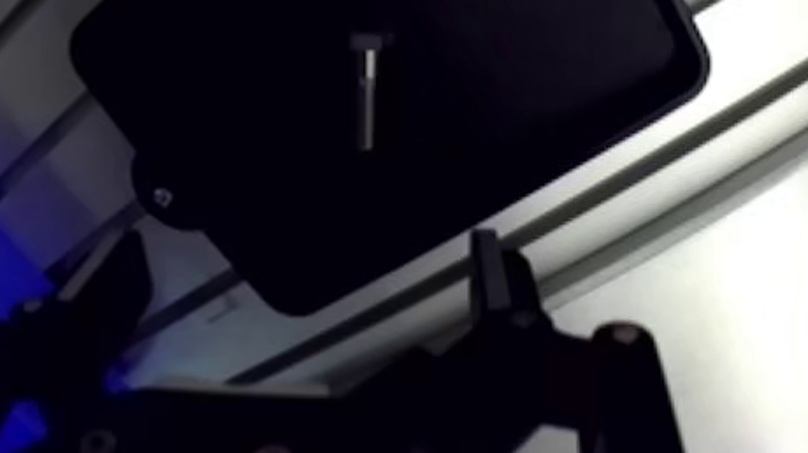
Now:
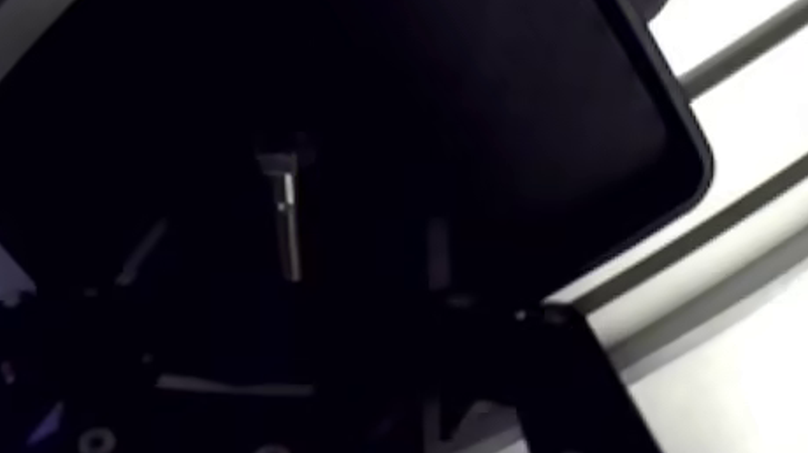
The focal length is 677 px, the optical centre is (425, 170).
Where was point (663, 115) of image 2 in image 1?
[669, 24]
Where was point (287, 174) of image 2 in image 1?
[369, 51]
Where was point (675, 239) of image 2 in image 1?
[681, 137]
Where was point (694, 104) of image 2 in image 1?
[695, 18]
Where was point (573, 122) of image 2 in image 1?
[597, 26]
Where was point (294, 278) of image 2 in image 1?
[366, 149]
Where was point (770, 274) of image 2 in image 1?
[762, 173]
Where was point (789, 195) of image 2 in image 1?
[776, 105]
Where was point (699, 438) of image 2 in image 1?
[704, 326]
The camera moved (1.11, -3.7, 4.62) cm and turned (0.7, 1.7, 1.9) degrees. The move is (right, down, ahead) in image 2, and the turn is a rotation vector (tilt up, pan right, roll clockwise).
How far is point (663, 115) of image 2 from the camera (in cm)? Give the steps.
Same point in image 1: (669, 24)
Lens distortion: too large to triangulate
Depth by eye: about 18.6 cm
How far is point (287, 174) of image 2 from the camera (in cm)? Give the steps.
Same point in image 1: (369, 51)
Lens distortion: small
With the camera's turn undone = (369, 51) rotated by (-0.7, -1.7, -1.9) degrees = (345, 61)
Shift in y = 61 - 174 = -113 px
Pixels from centre = 61 - 170 = -109 px
Depth = (focal length * move down - pixels from centre * move ahead) / shift = (677 * (-3.7) - (-109) * 4.62) / (-113) = (-2504.9 - (-503.58)) / (-113) = -2001.32 / (-113) = 17.7 cm
